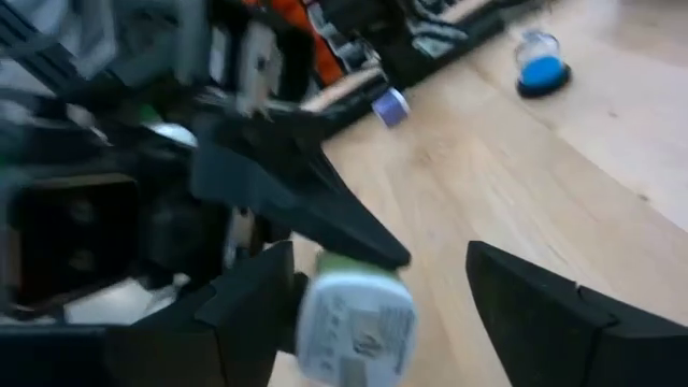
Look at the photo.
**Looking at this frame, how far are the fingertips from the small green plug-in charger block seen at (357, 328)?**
It's 2.7 centimeters.

